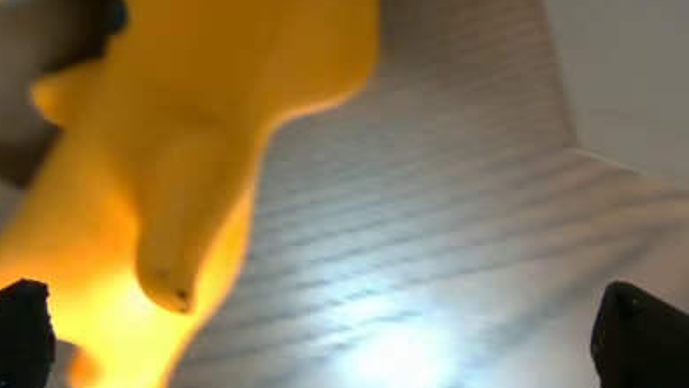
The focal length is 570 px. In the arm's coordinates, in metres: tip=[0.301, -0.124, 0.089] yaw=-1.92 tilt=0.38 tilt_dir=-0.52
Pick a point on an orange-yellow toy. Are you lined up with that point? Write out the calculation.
Orange-yellow toy: pixel (242, 51)
Spot straight below the gripper: (291, 188)
Gap right in the picture ≈ -0.013 m
Gap up in the picture ≈ 0.044 m
Picture right, in the arm's axes = (cos(yaw), sin(yaw)) = (cos(-1.92), sin(-1.92)) = (-0.342, -0.940)
Picture up, in the arm's axes = (-sin(yaw), cos(yaw)) = (0.940, -0.342)
Move = gap right · picture right + gap up · picture up = -0.013 · (-0.342, -0.940) + 0.044 · (0.940, -0.342) = (0.046, -0.003) m
Goal = tip + move = (0.301, -0.124) + (0.046, -0.003) = (0.347, -0.127) m
Distance to move = √(0.046² + (-0.003)²) = 0.046 m
Lined up (within 0.02 m)? 0.046 ≥ 0.02, so no
